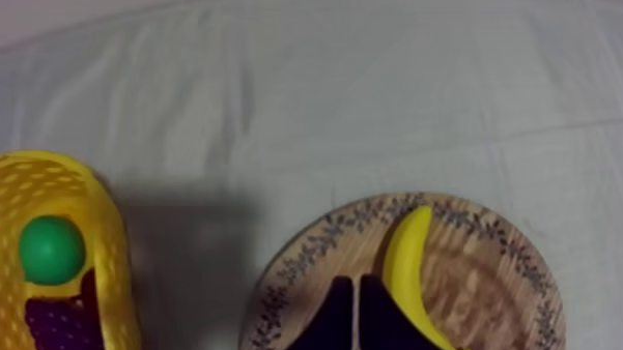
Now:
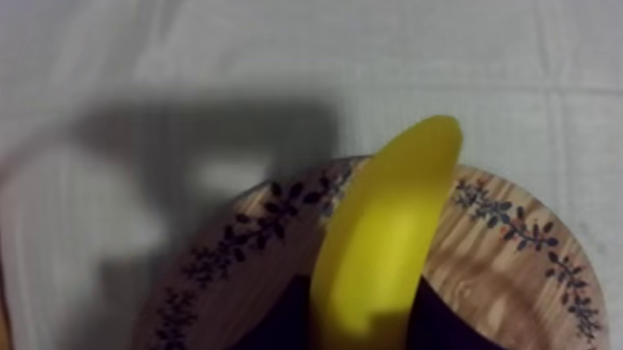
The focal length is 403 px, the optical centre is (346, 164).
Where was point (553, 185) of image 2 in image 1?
[497, 198]
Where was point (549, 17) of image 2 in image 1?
[484, 88]
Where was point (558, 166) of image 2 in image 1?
[499, 185]
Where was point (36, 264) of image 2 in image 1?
[167, 287]
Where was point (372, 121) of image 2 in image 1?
[377, 174]
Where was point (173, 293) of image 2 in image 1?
[271, 290]
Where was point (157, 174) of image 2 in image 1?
[252, 220]
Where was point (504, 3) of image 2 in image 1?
[451, 86]
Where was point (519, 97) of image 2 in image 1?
[467, 146]
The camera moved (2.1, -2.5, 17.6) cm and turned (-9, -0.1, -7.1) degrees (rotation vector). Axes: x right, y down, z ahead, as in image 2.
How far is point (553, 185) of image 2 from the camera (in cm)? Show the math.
In image 1: (497, 198)
Lens distortion: too large to triangulate
Estimated depth: about 27.6 cm
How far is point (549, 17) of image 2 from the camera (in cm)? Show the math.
In image 1: (484, 88)
Lens distortion: too large to triangulate
Estimated depth: about 29.2 cm
